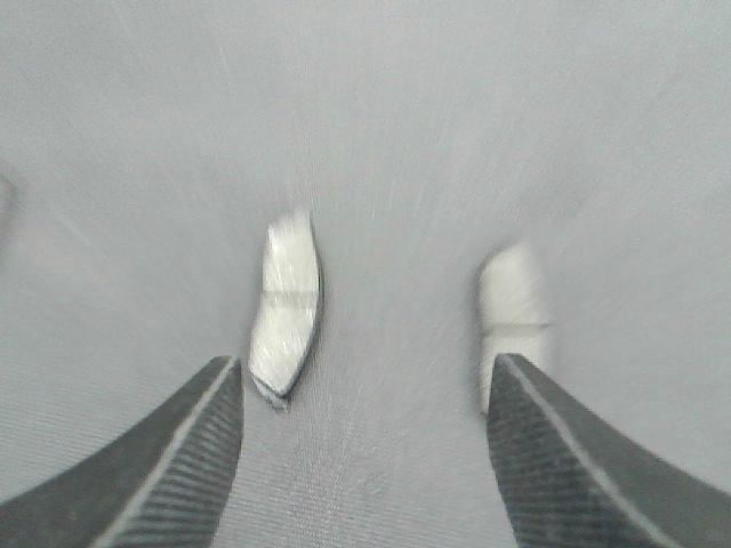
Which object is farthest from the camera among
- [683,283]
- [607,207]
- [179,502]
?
[607,207]

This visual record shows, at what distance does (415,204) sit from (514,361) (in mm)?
295

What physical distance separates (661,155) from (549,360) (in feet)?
0.61

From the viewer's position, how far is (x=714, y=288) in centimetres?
36.5

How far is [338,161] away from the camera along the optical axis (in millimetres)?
427

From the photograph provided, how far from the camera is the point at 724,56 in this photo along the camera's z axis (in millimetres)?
458

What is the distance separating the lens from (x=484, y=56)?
1.541ft

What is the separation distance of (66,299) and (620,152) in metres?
0.41

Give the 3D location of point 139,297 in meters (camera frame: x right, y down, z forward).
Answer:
(-0.152, 0.027, 0.381)

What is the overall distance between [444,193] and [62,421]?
290 mm

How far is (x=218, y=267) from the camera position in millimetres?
389

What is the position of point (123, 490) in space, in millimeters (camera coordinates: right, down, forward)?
(-31, 30, 74)

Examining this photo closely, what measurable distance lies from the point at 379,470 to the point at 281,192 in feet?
0.68

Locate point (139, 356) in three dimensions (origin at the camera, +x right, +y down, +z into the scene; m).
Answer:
(-0.145, 0.064, 0.363)

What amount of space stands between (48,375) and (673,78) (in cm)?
50.4

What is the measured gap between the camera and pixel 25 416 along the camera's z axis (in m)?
0.35

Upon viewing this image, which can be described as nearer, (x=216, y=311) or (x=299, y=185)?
(x=216, y=311)

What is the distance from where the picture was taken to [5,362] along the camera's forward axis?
0.36m

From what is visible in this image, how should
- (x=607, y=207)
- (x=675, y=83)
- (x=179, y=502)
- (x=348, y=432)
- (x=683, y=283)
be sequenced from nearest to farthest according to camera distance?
(x=179, y=502), (x=348, y=432), (x=683, y=283), (x=607, y=207), (x=675, y=83)

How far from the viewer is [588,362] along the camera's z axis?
0.35 m

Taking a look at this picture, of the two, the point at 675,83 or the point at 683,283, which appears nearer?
the point at 683,283

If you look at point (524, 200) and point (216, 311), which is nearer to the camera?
point (216, 311)

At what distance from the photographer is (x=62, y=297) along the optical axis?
1.260 ft
